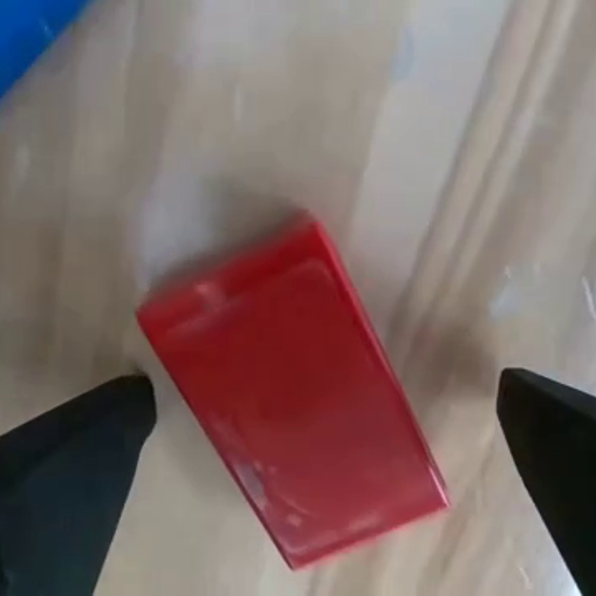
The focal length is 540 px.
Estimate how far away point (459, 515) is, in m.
0.114
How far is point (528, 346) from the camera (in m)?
0.104
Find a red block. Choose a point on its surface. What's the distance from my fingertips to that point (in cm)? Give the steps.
Where the fingertips would meet: at (333, 388), depth ≈ 10.9 cm
Red block: at (295, 398), depth ≈ 8.8 cm
Forward = object depth − fingertip depth = 8.8 − 10.9 = -2.1 cm
Right of the fingertips ≈ -0.8 cm
Down from the fingertips ≈ -0.2 cm
Total distance = √(forward² + right² + down²) = √((-2.1)² + (-0.8)² + (-0.2)²) = 2.3 cm
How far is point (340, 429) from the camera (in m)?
0.090
